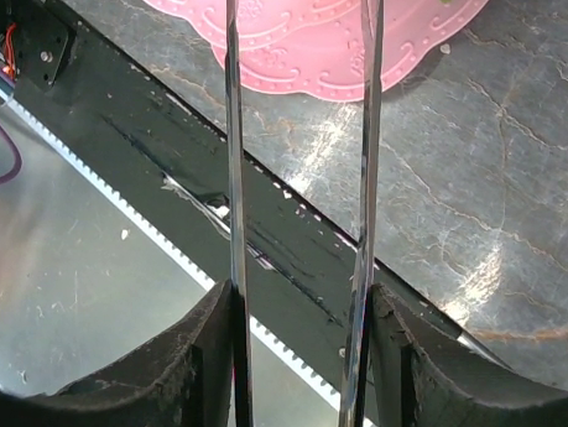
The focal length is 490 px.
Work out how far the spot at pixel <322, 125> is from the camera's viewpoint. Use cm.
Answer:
The depth is 37.7 cm.
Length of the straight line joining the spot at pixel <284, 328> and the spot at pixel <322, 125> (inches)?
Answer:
Best guess: 6.9 in.
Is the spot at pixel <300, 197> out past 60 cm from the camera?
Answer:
no
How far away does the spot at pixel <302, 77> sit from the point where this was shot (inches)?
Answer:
The spot at pixel <302, 77> sits about 14.3 in away.
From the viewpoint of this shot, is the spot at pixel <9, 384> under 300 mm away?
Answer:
no
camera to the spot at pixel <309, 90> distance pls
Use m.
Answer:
0.359 m or so.
